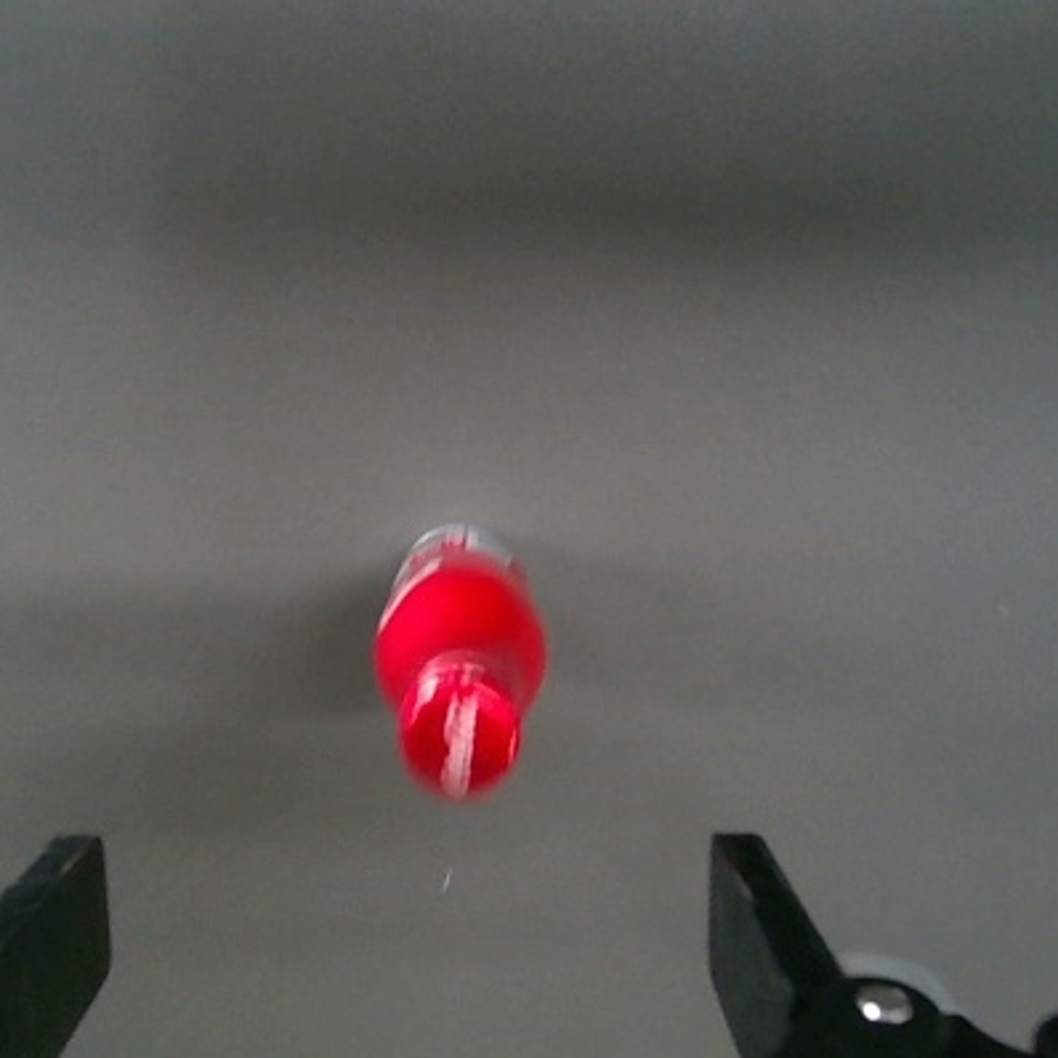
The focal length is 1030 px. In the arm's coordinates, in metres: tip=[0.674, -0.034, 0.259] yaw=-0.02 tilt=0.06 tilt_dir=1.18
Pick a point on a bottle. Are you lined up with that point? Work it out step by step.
Bottle: at (455, 649)
Spot straight below the gripper: (415, 689)
Error right in the picture ≈ 0.010 m
Error up in the picture ≈ 0.007 m
Picture right, in the arm's axes = (cos(yaw), sin(yaw)) = (cos(-0.02), sin(-0.02)) = (1.000, -0.020)
Picture up, in the arm's axes = (-sin(yaw), cos(yaw)) = (0.020, 1.000)
Move = error right * picture right + error up * picture up = 0.010 * (1.000, -0.020) + 0.007 * (0.020, 1.000) = (0.010, 0.007) m
Target = tip + move = (0.674, -0.034) + (0.010, 0.007) = (0.684, -0.027) m
Distance to move = sqrt(0.010^2 + 0.007^2) = 0.012 m
Lined up (within 0.02 m)? 0.012 < 0.02, so yes
